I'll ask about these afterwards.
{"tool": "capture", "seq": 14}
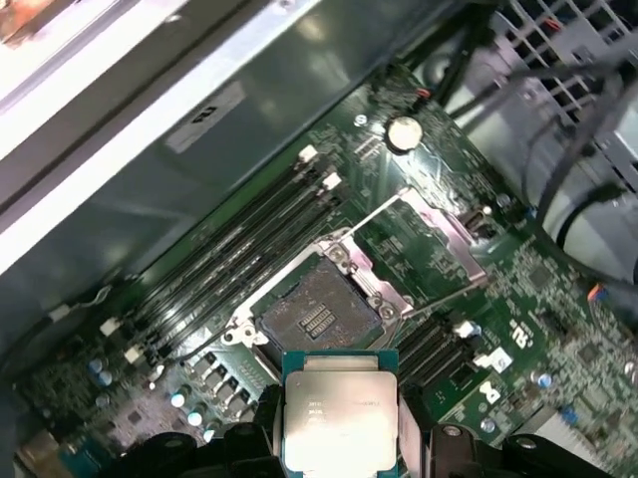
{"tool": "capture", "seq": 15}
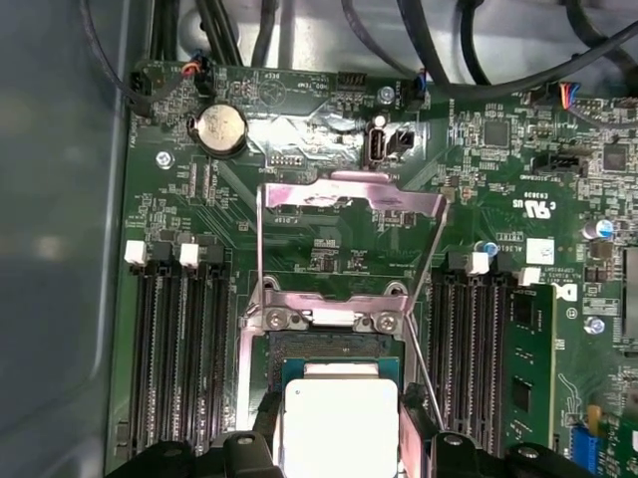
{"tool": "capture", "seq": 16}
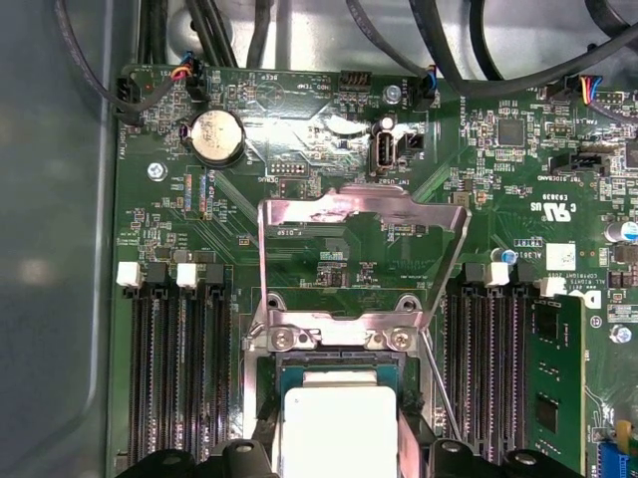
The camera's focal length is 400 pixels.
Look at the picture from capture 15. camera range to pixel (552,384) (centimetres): 14.2
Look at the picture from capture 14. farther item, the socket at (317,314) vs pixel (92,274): socket at (317,314)
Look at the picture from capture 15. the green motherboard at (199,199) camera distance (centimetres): 17.0
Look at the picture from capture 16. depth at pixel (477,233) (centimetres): 16.6
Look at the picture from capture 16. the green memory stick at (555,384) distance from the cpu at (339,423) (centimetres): 8.1
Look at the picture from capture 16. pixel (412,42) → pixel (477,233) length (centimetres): 9.3
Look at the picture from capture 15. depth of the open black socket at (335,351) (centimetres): 16.7
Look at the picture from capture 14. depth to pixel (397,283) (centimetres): 24.3
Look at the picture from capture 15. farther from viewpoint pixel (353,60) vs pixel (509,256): pixel (353,60)
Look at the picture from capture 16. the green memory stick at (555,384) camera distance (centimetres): 14.4
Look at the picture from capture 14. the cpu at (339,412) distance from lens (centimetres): 14.9
